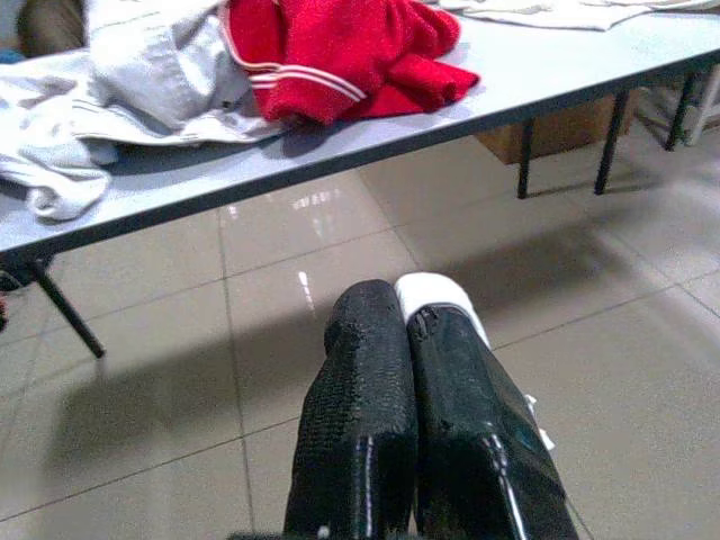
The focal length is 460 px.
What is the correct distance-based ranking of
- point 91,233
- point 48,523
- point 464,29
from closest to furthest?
1. point 91,233
2. point 464,29
3. point 48,523

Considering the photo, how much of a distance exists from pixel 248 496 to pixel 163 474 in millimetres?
200

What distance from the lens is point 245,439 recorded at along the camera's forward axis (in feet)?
3.243

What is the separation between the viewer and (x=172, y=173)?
386 mm

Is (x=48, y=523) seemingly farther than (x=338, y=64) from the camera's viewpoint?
Yes

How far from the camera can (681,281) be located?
110.9 cm

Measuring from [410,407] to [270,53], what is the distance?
42.7 centimetres

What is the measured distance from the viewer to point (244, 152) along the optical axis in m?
0.398

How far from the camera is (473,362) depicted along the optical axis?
66 mm

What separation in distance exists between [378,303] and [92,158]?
1.311ft

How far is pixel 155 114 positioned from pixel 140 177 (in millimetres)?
56

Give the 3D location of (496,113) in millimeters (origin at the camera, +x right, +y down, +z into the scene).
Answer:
(113, -134, 394)

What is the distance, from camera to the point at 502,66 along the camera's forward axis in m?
0.466

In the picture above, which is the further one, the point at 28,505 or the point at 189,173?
the point at 28,505

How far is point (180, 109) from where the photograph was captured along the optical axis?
1.297ft

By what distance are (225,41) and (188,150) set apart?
103 millimetres

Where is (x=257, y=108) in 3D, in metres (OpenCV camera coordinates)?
(-0.101, -0.150, 0.429)

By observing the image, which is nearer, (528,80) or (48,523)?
(528,80)

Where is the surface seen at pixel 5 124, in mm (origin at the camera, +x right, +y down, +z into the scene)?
(-303, -121, 384)

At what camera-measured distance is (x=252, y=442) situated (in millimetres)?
982

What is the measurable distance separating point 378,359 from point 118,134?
39.3 centimetres

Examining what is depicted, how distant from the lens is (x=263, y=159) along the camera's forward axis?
0.383m

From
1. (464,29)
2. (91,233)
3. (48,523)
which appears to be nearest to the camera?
(91,233)
